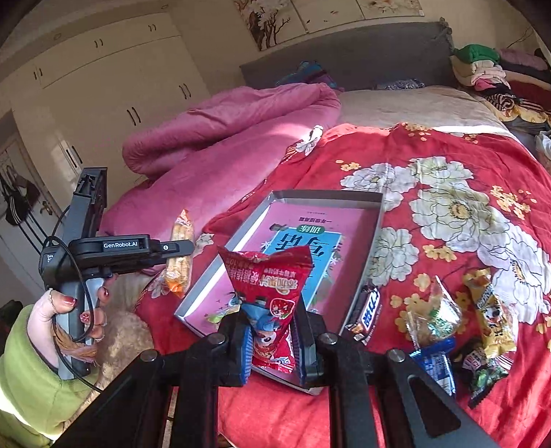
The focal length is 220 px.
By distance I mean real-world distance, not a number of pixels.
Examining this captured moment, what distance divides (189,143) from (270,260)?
2.787 ft

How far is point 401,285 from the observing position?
0.225 m

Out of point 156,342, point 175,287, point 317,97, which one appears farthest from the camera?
point 317,97

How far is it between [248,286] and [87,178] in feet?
0.701

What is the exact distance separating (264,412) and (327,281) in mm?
179

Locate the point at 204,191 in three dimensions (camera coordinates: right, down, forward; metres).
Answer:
(-0.165, -0.076, 0.496)

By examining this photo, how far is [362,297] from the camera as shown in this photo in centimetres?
21.8

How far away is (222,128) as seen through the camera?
2.535 feet

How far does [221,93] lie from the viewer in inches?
35.33

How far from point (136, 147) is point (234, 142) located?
0.415 meters

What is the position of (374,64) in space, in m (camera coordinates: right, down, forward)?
(0.846, -1.380, 1.408)

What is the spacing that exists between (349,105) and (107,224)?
50.71 inches

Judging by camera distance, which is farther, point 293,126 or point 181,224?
point 293,126

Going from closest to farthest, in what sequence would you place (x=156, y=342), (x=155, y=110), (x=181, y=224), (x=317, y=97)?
(x=181, y=224), (x=156, y=342), (x=317, y=97), (x=155, y=110)

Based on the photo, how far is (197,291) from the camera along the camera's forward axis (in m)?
0.320

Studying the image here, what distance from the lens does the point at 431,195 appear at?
315mm

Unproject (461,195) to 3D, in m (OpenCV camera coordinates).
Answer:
(0.315, -0.054, 0.278)

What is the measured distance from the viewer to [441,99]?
0.803 m

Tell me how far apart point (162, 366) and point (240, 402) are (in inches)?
7.60

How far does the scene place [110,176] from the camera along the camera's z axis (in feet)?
5.642

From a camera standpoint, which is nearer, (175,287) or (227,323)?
(227,323)

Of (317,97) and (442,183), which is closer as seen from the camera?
(442,183)

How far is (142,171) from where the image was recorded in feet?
2.790
